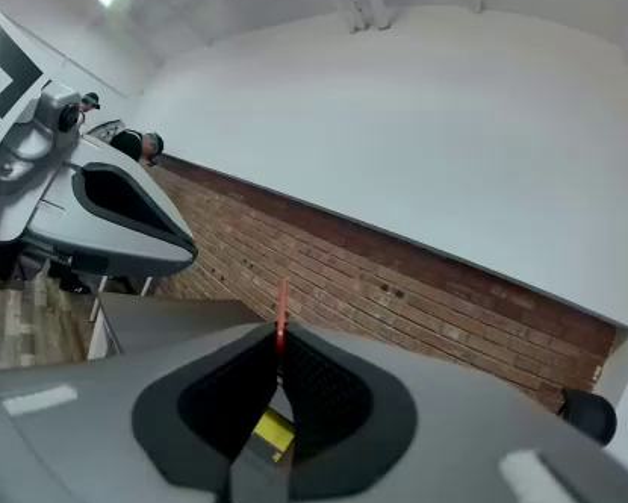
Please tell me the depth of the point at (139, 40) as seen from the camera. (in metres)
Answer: The depth is 2.062 m.
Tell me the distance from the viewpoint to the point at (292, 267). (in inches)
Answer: 47.5 in, roughly.
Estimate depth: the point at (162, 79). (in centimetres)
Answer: That's 244.4 cm.
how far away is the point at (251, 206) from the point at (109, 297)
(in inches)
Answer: Close to 37.6 in.
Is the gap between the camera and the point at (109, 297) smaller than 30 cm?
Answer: No.
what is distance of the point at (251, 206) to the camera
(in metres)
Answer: Around 1.388 m.
